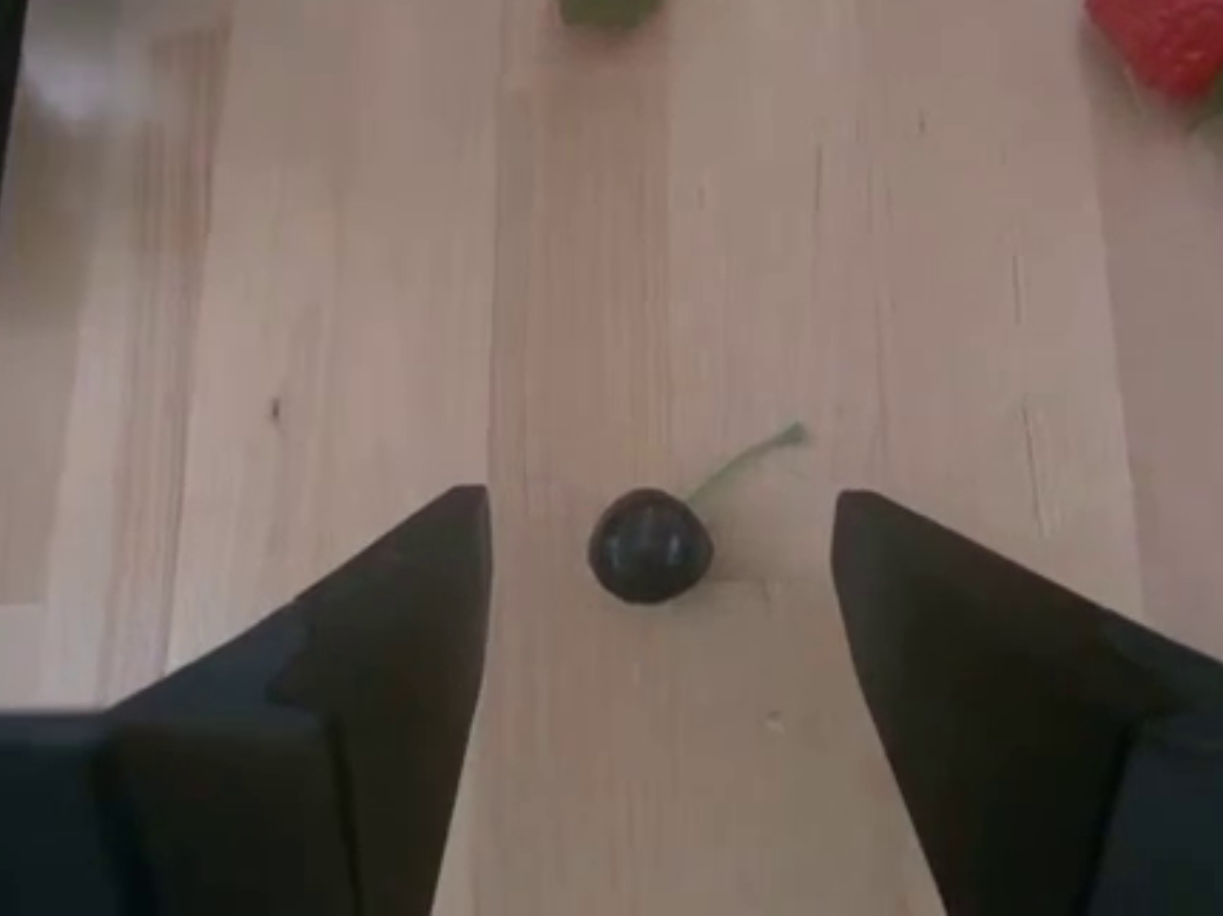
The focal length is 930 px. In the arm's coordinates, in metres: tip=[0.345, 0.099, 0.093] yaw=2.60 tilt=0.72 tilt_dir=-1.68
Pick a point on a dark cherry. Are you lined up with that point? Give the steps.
Dark cherry: at (647, 547)
Spot straight below the gripper: (779, 611)
Gap right in the picture ≈ -0.025 m
Gap up in the picture ≈ 0.013 m
Picture right, in the arm's axes = (cos(yaw), sin(yaw)) = (cos(2.60), sin(2.60)) = (-0.857, 0.516)
Picture up, in the arm's axes = (-sin(yaw), cos(yaw)) = (-0.516, -0.857)
Move = gap right × picture right + gap up × picture up = -0.025 × (-0.857, 0.516) + 0.013 × (-0.516, -0.857) = (0.015, -0.024) m
Goal = tip + move = (0.345, 0.099) + (0.015, -0.024) = (0.360, 0.075) m
Distance to move = √(0.015² + (-0.024)²) = 0.028 m
Lined up (within 0.02 m)? 0.028 ≥ 0.02, so no
